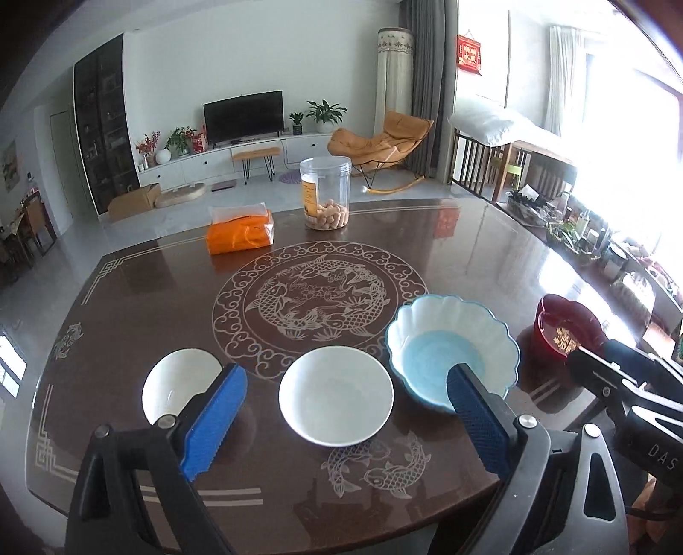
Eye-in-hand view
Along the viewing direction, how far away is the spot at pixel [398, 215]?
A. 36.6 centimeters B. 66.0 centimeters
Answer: B. 66.0 centimeters
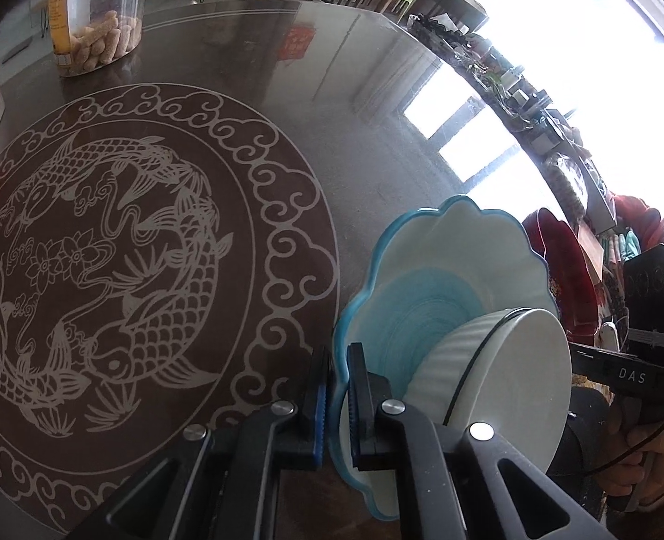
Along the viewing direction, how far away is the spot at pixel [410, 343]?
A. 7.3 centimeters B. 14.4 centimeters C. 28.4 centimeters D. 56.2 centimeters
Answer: B. 14.4 centimeters
